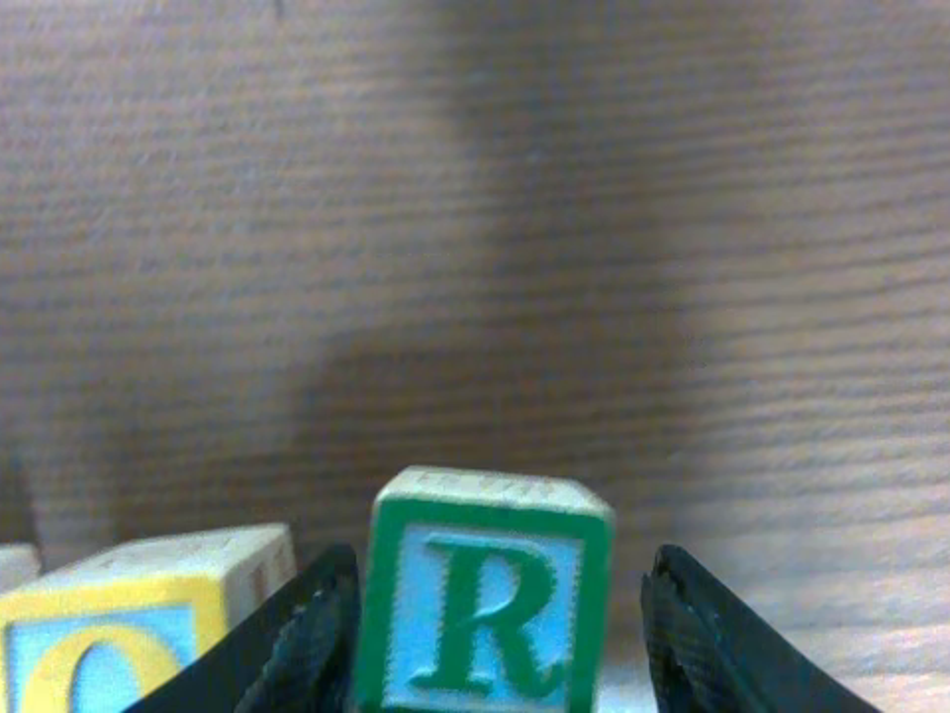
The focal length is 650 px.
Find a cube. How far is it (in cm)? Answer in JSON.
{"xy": [489, 547], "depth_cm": 7.9}
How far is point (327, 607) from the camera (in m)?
0.084
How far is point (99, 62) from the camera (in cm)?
11.2
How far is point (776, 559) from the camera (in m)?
0.111
